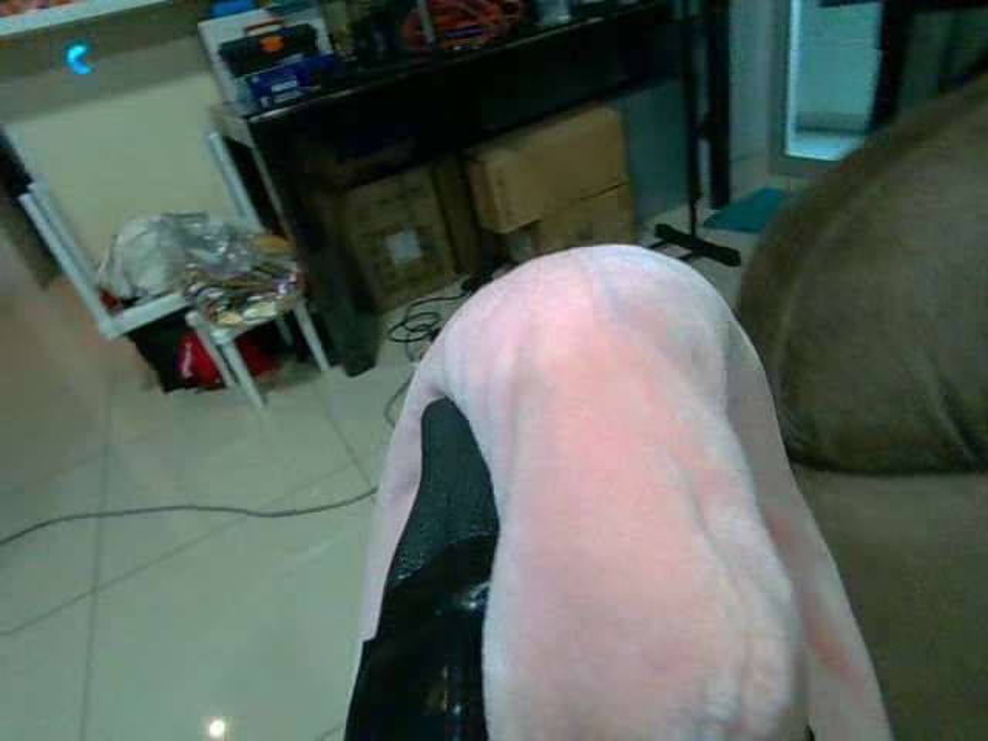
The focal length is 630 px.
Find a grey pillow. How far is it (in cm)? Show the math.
Location: (862, 304)
Edge pixels: (862, 148), (862, 470)
Size in the image = 470 - 148 = 322 px
Physical size: about 28.0 cm
Depth = focal length * physical size / size in the image = 630 * 28.0 / 322 = 54.8 cm
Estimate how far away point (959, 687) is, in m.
0.376
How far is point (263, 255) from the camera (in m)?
1.502
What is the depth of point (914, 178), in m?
0.495
